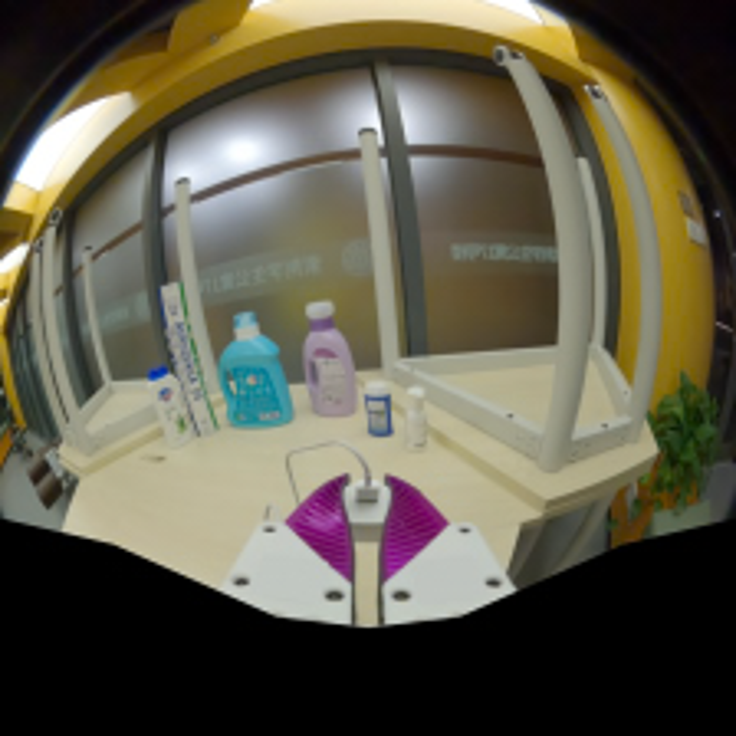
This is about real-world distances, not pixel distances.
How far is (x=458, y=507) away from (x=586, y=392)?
1.660ft

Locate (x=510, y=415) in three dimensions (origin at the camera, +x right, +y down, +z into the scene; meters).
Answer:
(0.256, 0.087, 0.468)

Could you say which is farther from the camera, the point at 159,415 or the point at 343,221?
the point at 343,221

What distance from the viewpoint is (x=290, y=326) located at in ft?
3.243

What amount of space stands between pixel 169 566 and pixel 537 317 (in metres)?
1.245

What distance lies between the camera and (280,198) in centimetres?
82.8

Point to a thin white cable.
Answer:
(356, 455)

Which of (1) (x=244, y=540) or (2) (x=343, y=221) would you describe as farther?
(2) (x=343, y=221)

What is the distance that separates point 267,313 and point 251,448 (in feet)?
1.784

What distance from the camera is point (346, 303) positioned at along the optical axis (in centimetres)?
95.3

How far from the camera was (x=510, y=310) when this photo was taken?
3.040 feet

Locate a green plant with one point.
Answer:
(681, 445)

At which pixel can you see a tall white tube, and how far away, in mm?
(182, 343), 567 mm

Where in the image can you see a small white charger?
[369, 497]

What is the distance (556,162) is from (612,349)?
3.427ft

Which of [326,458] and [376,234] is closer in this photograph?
[326,458]

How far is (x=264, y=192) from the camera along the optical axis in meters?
0.819

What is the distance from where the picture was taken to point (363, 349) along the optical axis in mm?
1006

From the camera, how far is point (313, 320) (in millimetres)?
632

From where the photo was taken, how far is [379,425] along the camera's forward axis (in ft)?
1.921

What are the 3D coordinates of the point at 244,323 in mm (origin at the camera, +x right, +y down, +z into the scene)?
(-283, -99, 612)

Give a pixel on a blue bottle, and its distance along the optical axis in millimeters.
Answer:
[251, 379], 636 millimeters

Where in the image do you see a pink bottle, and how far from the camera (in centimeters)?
[330, 359], 64.7 centimeters
